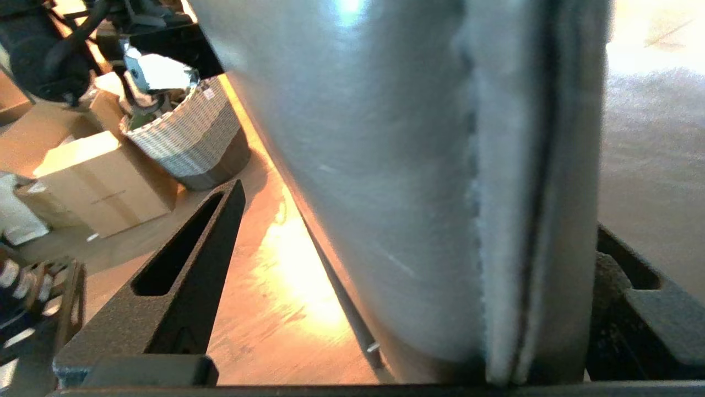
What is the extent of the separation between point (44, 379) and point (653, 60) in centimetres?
189.4

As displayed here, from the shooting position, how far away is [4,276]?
394 mm

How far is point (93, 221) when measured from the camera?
4.460 feet

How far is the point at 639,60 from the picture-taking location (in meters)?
1.37

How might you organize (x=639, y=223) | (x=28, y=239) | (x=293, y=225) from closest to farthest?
(x=639, y=223) → (x=293, y=225) → (x=28, y=239)

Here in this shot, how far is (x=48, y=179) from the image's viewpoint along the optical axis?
3.987 ft

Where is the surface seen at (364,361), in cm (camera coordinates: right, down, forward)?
(2.0, 35.9, 78.7)

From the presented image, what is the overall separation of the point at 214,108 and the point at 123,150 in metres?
0.35

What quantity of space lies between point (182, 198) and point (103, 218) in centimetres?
28.7

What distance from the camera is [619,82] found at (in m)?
1.30

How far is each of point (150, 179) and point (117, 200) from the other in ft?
0.48

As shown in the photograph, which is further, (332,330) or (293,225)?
(293,225)

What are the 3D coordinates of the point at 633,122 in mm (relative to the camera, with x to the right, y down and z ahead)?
(885, -246, 1124)

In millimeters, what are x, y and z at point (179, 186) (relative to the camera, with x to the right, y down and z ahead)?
(-767, -61, 1546)

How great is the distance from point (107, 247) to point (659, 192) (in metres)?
1.84

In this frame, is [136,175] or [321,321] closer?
[321,321]

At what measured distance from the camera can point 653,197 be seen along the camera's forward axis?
0.90 metres

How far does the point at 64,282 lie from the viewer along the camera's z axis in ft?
1.46

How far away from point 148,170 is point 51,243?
0.65m

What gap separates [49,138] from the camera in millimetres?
1357

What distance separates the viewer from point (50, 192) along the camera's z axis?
49.55 inches

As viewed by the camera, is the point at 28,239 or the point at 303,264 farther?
the point at 28,239

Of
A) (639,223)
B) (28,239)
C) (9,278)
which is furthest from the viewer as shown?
(28,239)
